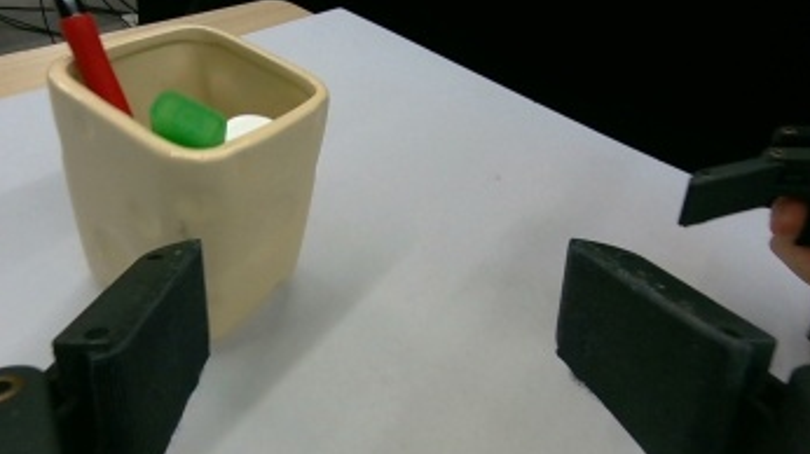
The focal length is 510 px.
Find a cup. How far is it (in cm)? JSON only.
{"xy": [160, 193], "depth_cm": 16.8}
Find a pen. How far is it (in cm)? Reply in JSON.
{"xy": [80, 29], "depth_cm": 17.3}
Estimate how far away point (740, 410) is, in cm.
6.6
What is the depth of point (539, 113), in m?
0.49
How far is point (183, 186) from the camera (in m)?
0.16
